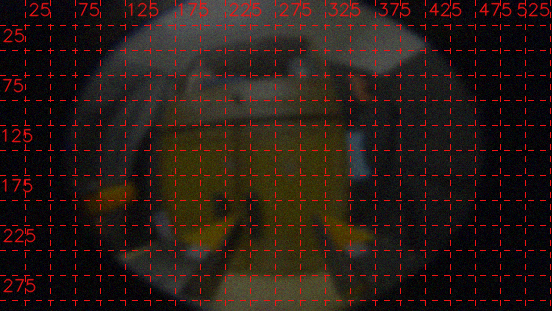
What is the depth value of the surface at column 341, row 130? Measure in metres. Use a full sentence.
The camera is separated from the surface at column 341, row 130 by 0.312 m.

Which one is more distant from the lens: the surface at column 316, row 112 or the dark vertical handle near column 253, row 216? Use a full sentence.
Depth comparison of the surface at column 316, row 112 and the dark vertical handle near column 253, row 216: the farther is the surface at column 316, row 112.

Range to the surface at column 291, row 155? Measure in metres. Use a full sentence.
The surface at column 291, row 155 sits 0.316 m from the camera.

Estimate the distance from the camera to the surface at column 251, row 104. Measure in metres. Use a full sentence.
The depth at the surface at column 251, row 104 is 0.325 m.

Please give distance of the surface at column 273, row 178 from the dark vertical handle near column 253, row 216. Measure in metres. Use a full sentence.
The direct distance between the surface at column 273, row 178 and the dark vertical handle near column 253, row 216 works out to 0.108 m.

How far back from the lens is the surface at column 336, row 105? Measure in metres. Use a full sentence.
The surface at column 336, row 105 lies at roughly 0.316 m from the camera.

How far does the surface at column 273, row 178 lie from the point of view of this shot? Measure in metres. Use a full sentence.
The surface at column 273, row 178 sits 0.312 m from the camera.

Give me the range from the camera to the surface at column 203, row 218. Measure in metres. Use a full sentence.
The image puts the surface at column 203, row 218 at a depth of 0.305 m.

